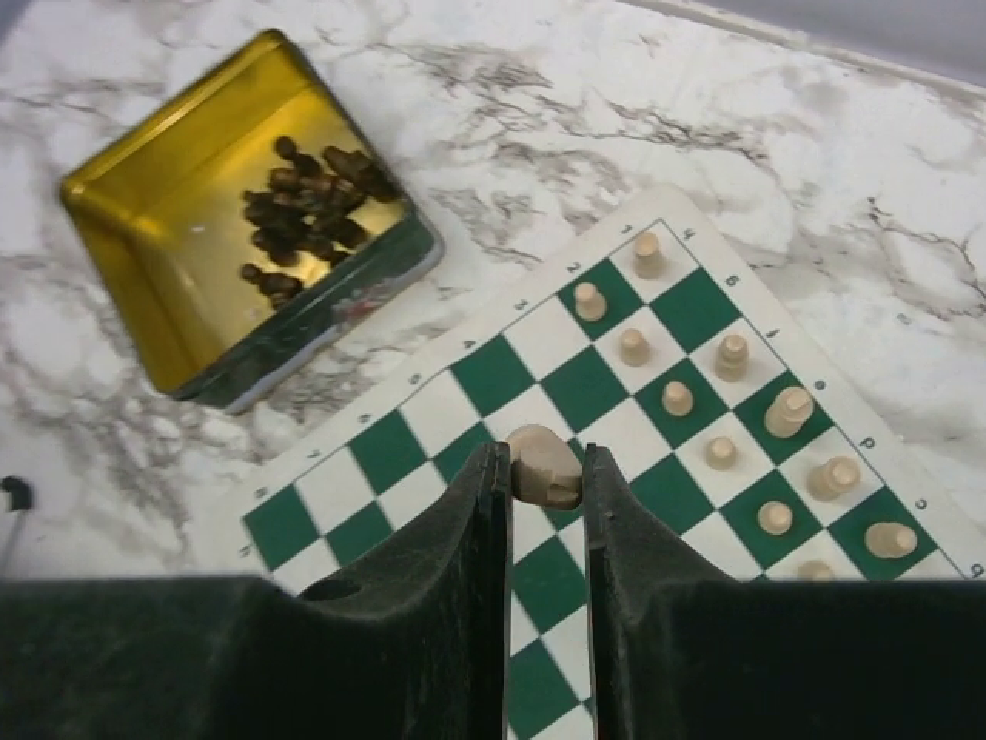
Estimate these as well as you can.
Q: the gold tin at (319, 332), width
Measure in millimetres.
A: 180
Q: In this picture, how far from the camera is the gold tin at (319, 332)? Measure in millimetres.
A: 384
